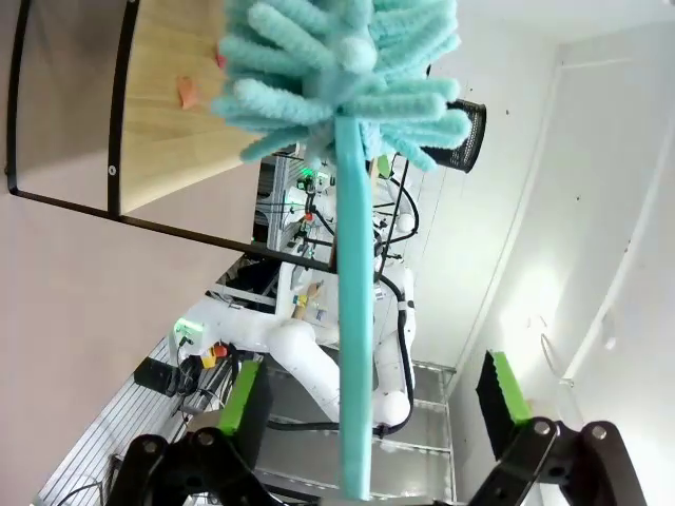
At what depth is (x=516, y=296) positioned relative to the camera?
10.995 ft

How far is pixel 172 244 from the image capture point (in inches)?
26.03

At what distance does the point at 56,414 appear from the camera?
38.4cm

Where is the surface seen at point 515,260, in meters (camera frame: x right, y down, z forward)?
(1.743, 0.025, 3.538)

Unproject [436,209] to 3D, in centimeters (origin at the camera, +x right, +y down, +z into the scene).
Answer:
(94.7, -48.3, 366.5)

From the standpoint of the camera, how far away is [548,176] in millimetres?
2999

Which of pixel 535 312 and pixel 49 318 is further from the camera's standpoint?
pixel 535 312

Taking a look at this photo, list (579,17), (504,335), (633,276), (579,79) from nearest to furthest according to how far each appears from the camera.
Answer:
(633,276) < (579,17) < (579,79) < (504,335)

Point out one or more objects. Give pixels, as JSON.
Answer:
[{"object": "duster", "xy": [348, 95]}]

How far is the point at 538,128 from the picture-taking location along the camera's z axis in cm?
313.5

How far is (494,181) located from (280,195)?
7.616 feet

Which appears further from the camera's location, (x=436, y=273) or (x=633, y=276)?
(x=436, y=273)

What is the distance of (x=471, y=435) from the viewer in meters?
3.424

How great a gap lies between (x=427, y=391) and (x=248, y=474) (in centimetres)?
459.8

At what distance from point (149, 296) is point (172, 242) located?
110 mm

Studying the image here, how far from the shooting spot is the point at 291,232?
8.146 ft

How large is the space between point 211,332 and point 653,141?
7.865ft

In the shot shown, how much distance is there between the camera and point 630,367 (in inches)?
62.16
